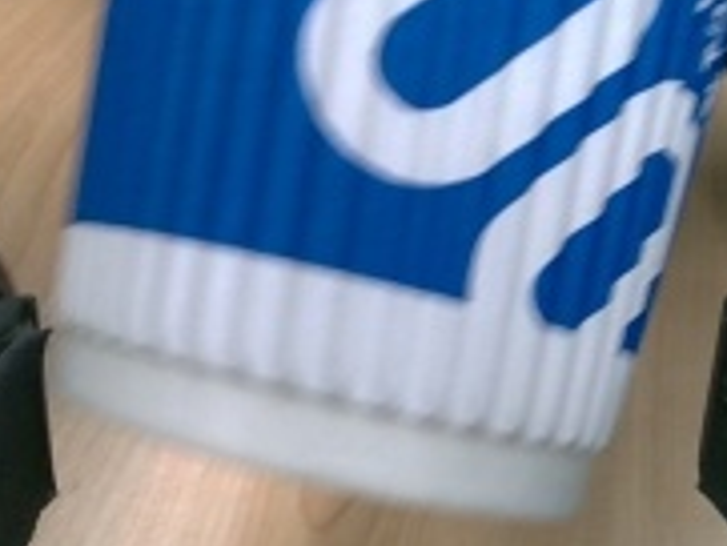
- Estimate the depth separation of pixel (210, 515) relative to pixel (508, 375). (Unit: centimeters) Tell me briefly.
- Depth difference is 12 centimetres.
- What is the depth value of pixel (162, 254) (centimeters)? Tell me briefly.
- The depth is 8 centimetres.
- distance camera pixel (2, 395)
(Unit: centimeters) Tell me briefly.
- It's 8 centimetres away.
- Checking: how far is pixel (508, 375) from pixel (210, 515) (centimeters)? Tell me briefly.
- The distance is about 14 centimetres.
- please estimate depth for pixel (427, 98)
(Unit: centimeters) Tell me briefly.
- It's 8 centimetres away.
